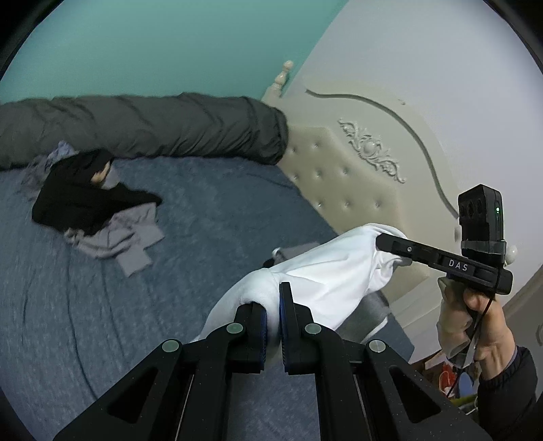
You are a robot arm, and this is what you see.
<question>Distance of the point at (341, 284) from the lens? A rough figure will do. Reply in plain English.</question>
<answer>The range from the camera to the point at (341, 284) is 0.15 metres.</answer>
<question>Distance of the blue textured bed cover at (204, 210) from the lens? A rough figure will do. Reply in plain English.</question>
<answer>The range from the camera to the blue textured bed cover at (204, 210) is 0.68 metres.</answer>
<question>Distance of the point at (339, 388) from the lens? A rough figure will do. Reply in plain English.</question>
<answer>The range from the camera to the point at (339, 388) is 0.05 metres.</answer>
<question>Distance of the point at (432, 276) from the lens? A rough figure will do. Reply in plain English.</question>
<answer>The range from the camera to the point at (432, 276) is 0.58 metres.</answer>
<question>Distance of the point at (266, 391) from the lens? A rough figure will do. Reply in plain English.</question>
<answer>The range from the camera to the point at (266, 391) is 0.38 metres.</answer>
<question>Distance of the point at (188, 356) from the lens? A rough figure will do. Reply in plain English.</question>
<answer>The range from the camera to the point at (188, 356) is 0.06 metres.</answer>
